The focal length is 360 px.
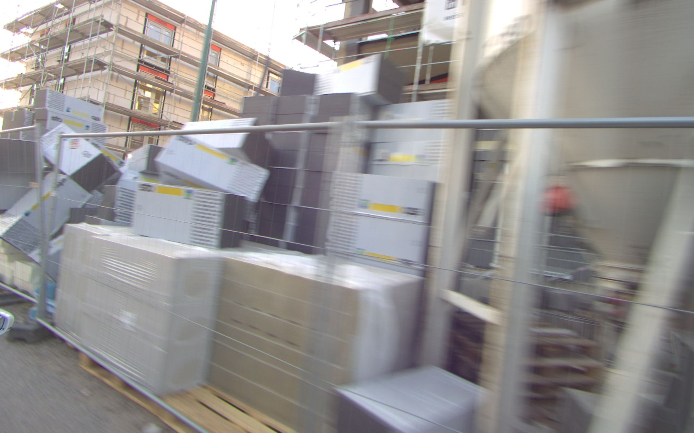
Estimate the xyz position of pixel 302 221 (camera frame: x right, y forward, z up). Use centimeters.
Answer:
(-52, 403, 6)

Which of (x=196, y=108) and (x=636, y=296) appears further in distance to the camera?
(x=196, y=108)

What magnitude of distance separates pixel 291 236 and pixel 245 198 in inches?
31.8

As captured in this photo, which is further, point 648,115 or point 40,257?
point 40,257

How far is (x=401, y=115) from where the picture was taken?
133cm

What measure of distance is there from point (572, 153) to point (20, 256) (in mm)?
6640

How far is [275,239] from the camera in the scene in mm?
4152

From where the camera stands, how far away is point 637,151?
2.20 m

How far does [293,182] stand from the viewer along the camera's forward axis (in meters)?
4.04

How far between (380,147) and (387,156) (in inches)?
5.9

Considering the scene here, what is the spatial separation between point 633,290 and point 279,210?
132 inches

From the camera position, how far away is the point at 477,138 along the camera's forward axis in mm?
3478

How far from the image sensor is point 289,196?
13.3 ft

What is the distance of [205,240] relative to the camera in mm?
3301

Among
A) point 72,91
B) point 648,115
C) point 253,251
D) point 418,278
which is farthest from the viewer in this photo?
point 72,91

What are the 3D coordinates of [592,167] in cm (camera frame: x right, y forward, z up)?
(162, 236, 37)

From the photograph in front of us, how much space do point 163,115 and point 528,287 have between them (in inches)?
918

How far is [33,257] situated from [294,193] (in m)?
3.21

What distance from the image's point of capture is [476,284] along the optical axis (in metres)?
8.47

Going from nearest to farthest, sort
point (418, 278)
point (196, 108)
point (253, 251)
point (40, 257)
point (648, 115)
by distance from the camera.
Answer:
point (648, 115)
point (418, 278)
point (253, 251)
point (40, 257)
point (196, 108)

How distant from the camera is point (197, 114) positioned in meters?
5.51

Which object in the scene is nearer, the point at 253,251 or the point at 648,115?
the point at 648,115

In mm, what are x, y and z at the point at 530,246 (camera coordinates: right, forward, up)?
(1036, 2037, -112)
